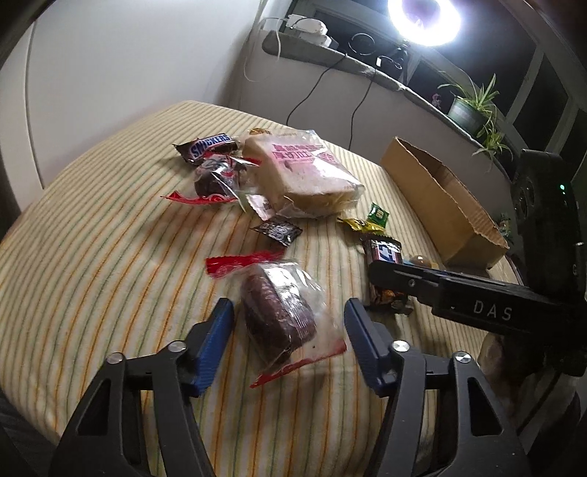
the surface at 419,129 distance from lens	56.6 centimeters
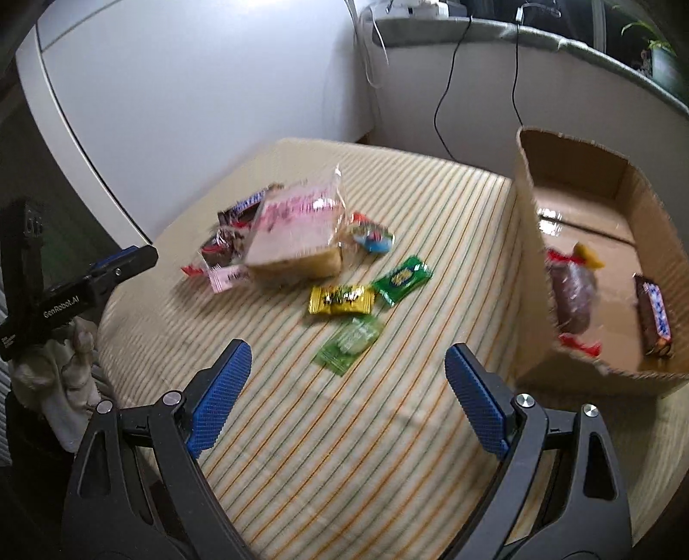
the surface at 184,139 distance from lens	32.3 centimeters
